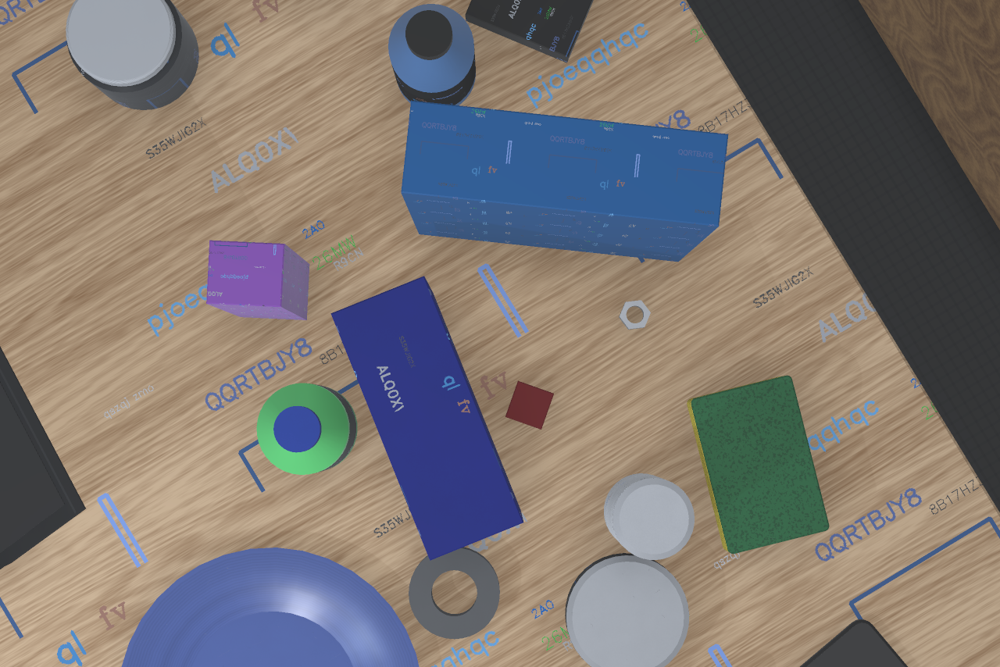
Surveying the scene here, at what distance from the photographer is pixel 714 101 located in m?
1.605

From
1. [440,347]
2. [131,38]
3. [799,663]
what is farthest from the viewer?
[799,663]

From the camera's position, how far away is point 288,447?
1.456m

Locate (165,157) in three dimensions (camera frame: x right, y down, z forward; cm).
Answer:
(-23.7, -12.5, 160.3)

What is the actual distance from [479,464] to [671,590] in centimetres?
22.7

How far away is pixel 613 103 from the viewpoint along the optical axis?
5.265 ft

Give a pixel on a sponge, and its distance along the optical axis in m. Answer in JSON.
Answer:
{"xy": [758, 465], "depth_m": 1.555}

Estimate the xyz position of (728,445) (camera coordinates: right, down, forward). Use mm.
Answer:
(157, 77, 1556)

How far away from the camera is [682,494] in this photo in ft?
4.799

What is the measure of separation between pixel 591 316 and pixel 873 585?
275mm

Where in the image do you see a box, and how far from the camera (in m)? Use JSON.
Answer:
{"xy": [427, 418], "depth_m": 1.400}

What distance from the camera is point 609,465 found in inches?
62.80

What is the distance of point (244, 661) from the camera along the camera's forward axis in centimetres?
158.6

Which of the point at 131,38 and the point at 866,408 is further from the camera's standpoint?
the point at 866,408

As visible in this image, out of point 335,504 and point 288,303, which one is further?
point 335,504

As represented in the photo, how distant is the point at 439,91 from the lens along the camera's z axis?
1.505 metres

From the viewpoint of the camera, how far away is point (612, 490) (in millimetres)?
1571

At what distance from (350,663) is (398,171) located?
1.144 ft

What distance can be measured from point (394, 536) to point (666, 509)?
0.745 feet
